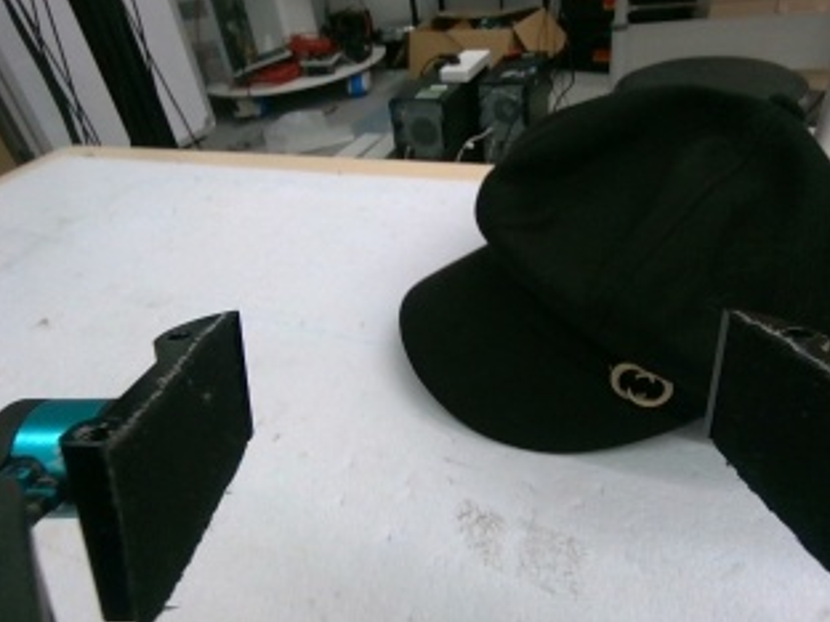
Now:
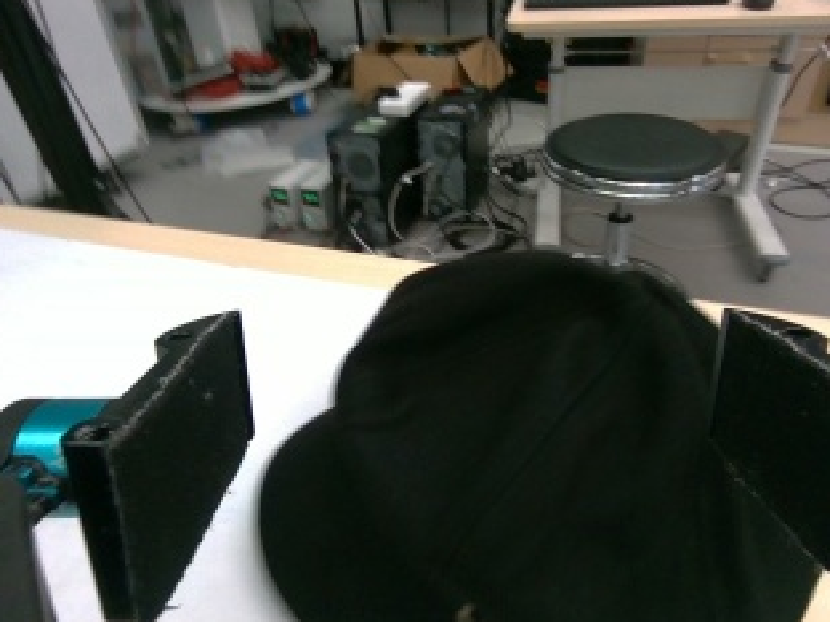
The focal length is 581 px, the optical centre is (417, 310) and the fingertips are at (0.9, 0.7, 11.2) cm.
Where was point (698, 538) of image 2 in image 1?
out of view
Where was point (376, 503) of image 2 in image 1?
[532, 278]
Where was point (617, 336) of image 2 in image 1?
[747, 143]
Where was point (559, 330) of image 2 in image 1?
[690, 145]
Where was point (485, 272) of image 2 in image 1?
[612, 102]
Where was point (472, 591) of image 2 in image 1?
[630, 335]
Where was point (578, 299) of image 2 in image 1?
[706, 117]
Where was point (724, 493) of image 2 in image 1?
out of view
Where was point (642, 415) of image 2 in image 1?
[780, 199]
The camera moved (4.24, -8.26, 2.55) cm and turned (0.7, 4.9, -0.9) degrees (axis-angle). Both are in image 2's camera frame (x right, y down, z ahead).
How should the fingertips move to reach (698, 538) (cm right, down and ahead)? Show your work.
In image 1: out of view, so can't triangulate
Depth by eye ≈ 20.9 cm
Right of the camera = (x − centre x) × depth ÷ focal length = (698 − 417) × 20.9 ÷ 581 = 10.1 cm
Down from the camera = (y − centre y) × depth ÷ focal length = (538 − 310) × 20.9 ÷ 581 = 8.2 cm
From the fingertips = (right, down, depth) − fingertips = (10.1, 8.2, 20.9) − (0.9, 0.7, 11.2) = (9.2, 7.5, 9.7) cm
If I closed now, would that point be between the fingertips? no
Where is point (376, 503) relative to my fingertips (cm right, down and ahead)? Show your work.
In image 1: (532, 278)
Lens distortion: small
With the camera's turn undone = (532, 278) rotated by (-0.7, -4.9, 0.9) degrees = (481, 287)
Disparity in y = 287 − 503 = -216 px
Pixels from centre = 287 − 310 = -23 px
Depth = (focal length × move down − pixels from centre × move ahead) ÷ disparity = (581 × (-8.26) − (-23) × 2.55) ÷ (-216) = (-4799.06 − (-58.65)) ÷ (-216) = -4740.41 ÷ (-216) = 21.9 cm
Right of the camera = (x − centre x) × depth ÷ focal length = (376 − 417) × 21.9 ÷ 581 = -1.5 cm
Down from the camera = (y − centre y) × depth ÷ focal length = (503 − 310) × 21.9 ÷ 581 = 7.3 cm
From the fingertips = (right, down, depth) − fingertips = (-1.5, 7.3, 21.9) − (0.9, 0.7, 11.2) = (-2.4, 6.6, 10.7) cm
If I closed now, would that point be between the fingertips? no
